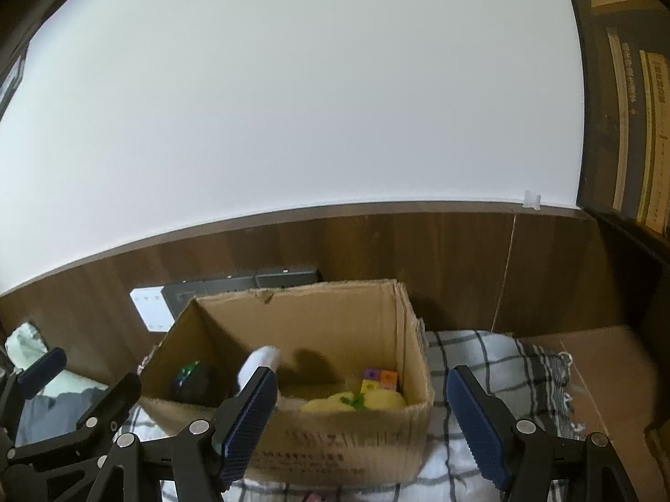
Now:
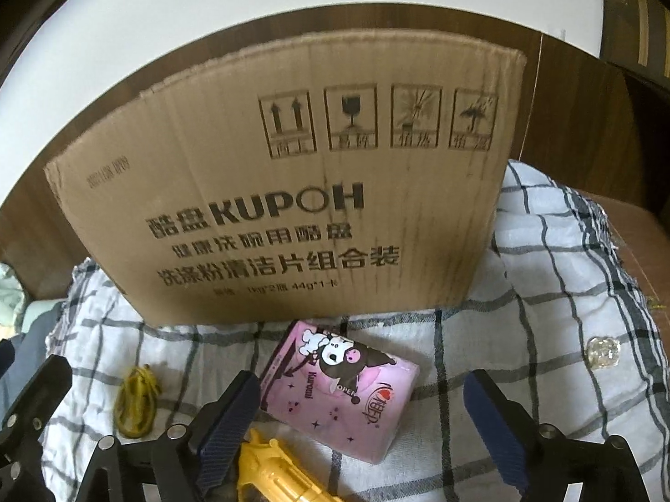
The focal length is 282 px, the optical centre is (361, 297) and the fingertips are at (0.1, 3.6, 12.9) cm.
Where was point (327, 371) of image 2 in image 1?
out of view
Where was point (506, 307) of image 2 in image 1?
[442, 484]
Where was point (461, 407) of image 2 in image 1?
out of view
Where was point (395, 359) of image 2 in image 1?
out of view
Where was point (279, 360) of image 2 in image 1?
out of view
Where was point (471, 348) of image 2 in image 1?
out of view
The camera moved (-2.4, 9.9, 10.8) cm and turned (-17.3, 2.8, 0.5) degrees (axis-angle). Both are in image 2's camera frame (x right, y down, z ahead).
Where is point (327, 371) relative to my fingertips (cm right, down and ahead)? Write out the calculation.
In image 1: out of view, so can't triangulate
Estimated depth ≈ 13.2 cm
Right of the camera = (x - centre x) × depth / focal length = (327 - 361) × 13.2 / 282 = -1.6 cm
Down from the camera = (y - centre y) × depth / focal length = (371 - 297) × 13.2 / 282 = 3.5 cm
Offset = (right, down, depth) - fingertips = (-1.6, 3.5, 13.2) - (0.1, 3.6, 12.9) = (-1.7, -0.1, 0.3) cm
Would the fingertips close on that exact spot? yes
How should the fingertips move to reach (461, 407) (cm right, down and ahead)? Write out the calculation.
In image 1: out of view, so can't triangulate
Estimated depth ≈ 13.6 cm
Right of the camera ≈ 5.4 cm
Down from the camera ≈ 5.9 cm
Offset = (right, down, depth) - fingertips = (5.4, 5.9, 13.6) - (0.1, 3.6, 12.9) = (5.3, 2.3, 0.7) cm
Would the fingertips close on that exact spot? no
